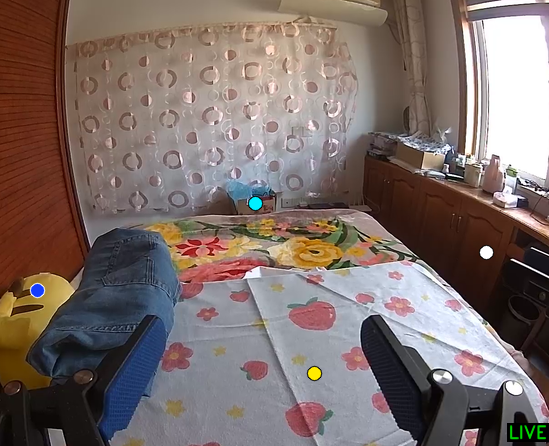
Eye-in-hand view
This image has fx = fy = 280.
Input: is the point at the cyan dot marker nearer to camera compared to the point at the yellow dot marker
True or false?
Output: False
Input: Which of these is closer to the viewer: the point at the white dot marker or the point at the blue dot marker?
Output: The point at the blue dot marker
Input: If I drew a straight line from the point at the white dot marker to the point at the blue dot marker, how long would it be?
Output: Around 1.81 m
